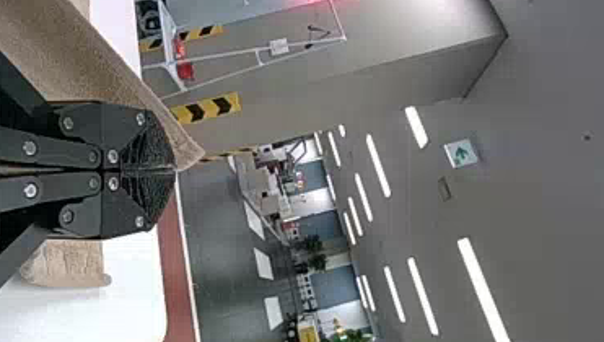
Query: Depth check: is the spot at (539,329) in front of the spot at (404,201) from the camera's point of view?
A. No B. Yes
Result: B.
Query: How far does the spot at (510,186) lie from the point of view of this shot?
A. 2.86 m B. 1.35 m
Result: A.
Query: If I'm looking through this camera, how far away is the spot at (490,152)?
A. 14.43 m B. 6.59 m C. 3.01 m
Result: C.
